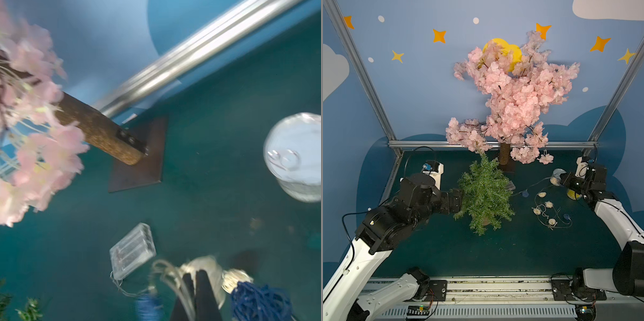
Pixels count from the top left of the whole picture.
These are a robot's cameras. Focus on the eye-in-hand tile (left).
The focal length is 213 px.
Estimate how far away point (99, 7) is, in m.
0.345
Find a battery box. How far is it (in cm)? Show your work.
Position in the image: (132, 251)
Edge pixels: (119, 240), (141, 265)
Size in pixels = sqrt((141 - 119)**2 + (265 - 240)**2) = 33 px
Real size ~ 5.9 cm
Distance = focal length * real size / size in pixels = 213 * 5.9 / 33 = 38.1 cm
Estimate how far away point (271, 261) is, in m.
0.252
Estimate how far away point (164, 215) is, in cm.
35.9
